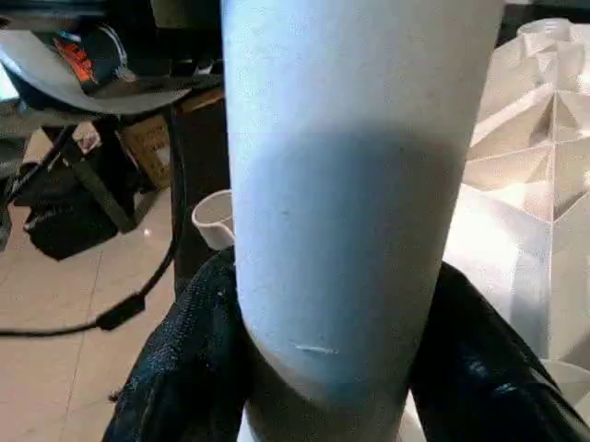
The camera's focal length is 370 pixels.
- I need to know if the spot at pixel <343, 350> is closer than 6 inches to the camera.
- Yes.
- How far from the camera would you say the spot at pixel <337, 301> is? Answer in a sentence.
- Relative to the camera, the spot at pixel <337, 301> sits at a depth of 2.5 inches.
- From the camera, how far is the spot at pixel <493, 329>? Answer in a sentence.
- From the look of it, the spot at pixel <493, 329> is 2.7 inches from the camera.
